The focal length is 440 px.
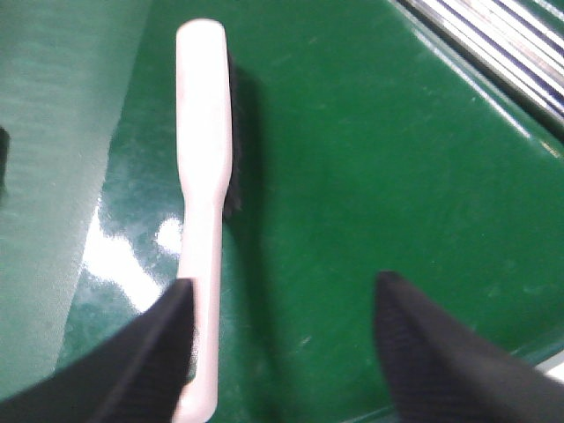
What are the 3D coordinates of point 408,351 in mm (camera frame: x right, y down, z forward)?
(29, 36, 101)

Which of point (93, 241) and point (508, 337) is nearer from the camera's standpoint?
point (508, 337)

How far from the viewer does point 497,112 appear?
1.173 feet

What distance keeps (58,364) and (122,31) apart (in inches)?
11.30

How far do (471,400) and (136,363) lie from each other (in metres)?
0.060

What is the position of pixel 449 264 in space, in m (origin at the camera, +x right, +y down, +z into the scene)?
(0.118, 0.048, 0.312)

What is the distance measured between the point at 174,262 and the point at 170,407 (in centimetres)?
21.8

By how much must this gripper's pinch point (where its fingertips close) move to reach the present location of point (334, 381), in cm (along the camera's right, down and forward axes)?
(3.3, 9.0, 16.6)

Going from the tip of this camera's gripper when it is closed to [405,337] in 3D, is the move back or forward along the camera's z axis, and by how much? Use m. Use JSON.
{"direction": "back", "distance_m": 0.018}

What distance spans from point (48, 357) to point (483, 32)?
43.3 centimetres

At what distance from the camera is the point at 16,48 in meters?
0.400

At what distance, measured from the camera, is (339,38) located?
0.394 meters

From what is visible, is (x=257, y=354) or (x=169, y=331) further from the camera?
(x=257, y=354)

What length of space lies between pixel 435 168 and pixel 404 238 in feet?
0.208

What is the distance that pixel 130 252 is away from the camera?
0.323 metres

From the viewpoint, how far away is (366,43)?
390mm

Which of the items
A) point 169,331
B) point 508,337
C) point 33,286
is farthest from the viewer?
point 33,286

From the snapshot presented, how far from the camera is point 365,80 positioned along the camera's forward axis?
0.375m

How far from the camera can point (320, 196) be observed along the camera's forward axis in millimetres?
335

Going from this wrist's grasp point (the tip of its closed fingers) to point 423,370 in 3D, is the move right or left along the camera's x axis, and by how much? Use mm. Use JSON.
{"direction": "right", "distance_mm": 29}

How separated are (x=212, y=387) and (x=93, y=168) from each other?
8.59 inches

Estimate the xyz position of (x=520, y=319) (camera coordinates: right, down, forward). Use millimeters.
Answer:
(159, 82, 296)

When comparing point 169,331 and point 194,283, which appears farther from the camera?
point 194,283

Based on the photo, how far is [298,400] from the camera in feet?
0.928

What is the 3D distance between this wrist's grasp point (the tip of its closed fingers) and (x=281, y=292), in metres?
0.192

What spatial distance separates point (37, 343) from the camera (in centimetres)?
30.1

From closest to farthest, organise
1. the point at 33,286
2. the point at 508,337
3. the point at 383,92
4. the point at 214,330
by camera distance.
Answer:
the point at 214,330 → the point at 508,337 → the point at 33,286 → the point at 383,92
